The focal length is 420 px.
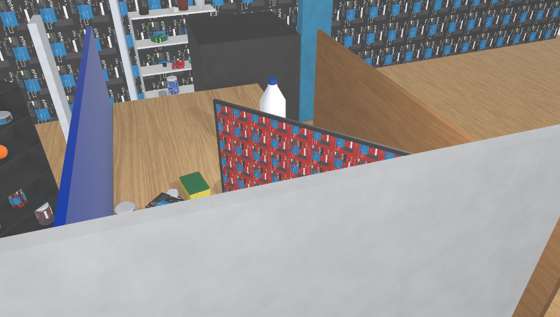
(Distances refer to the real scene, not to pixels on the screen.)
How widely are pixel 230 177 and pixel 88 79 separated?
59.9 centimetres

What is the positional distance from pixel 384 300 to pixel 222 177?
2.304ft

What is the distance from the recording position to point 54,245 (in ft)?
1.188

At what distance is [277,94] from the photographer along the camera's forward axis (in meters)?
1.388

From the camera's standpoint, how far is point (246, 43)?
79.44 inches

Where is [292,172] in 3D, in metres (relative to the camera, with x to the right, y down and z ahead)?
(0.032, 0.035, 1.041)

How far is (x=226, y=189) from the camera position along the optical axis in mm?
1209

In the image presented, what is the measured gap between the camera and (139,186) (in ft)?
4.626

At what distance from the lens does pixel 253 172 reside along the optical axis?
1.115 meters

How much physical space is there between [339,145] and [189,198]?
597 mm

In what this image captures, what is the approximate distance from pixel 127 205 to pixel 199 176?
1.020 feet

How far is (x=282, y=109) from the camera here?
1.412 meters

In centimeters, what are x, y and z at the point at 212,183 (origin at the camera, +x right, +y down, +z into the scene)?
(-22.6, 8.6, 142.1)

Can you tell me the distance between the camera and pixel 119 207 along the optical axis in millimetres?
1113

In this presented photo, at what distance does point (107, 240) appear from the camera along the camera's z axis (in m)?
0.377

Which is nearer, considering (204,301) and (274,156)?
(204,301)

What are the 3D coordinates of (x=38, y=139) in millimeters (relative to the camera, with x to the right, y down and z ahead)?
(-1214, -95, 2116)

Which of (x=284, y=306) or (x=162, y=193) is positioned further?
(x=162, y=193)

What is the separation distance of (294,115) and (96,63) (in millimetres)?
1043

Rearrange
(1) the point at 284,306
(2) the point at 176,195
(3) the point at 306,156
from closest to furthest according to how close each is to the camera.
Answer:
(1) the point at 284,306, (3) the point at 306,156, (2) the point at 176,195

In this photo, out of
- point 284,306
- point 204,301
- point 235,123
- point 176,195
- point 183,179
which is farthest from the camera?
point 183,179

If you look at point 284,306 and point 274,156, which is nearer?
point 284,306

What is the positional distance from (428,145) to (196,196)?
2.537ft
